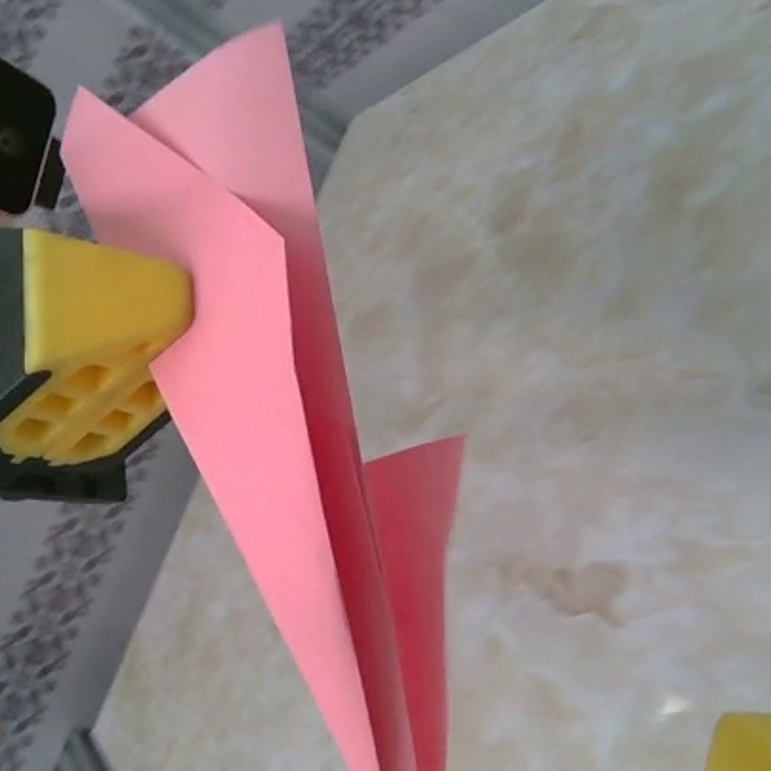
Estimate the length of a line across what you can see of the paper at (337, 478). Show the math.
Real size ≈ 16.1 cm
Edges: (167, 88), (446, 726)
Apparent size = √((446 − 167)² + (726 − 88)²) = 696 px
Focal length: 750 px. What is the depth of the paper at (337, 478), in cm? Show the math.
Depth = focal length × real size ÷ apparent size = 750 × 16.1 ÷ 696 = 17.3 cm
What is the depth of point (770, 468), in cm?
28.2
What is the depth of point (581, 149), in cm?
45.7
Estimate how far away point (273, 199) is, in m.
0.164
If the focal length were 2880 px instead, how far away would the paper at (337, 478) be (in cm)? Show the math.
Depth = focal length × real size ÷ apparent size = 2880 × 16.1 ÷ 696 = 66.6 cm
